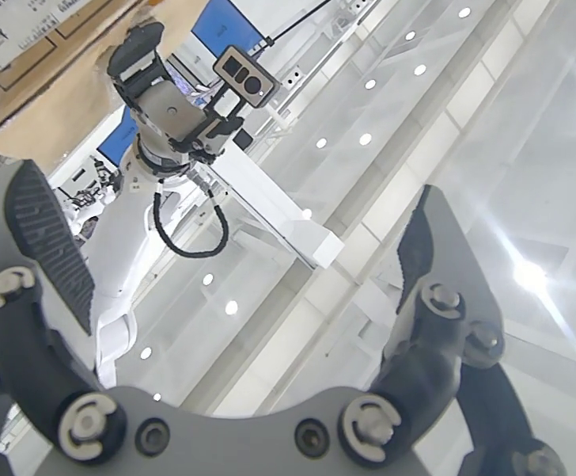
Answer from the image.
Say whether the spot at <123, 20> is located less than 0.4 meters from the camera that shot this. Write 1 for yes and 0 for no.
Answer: 1
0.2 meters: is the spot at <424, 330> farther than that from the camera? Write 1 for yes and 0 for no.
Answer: 0
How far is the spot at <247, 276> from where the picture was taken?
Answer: 6.369 meters.
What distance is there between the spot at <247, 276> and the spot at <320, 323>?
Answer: 1.366 meters.
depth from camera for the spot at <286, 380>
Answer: 5.591 meters.
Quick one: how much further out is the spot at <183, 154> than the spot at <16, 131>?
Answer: 0.141 meters.
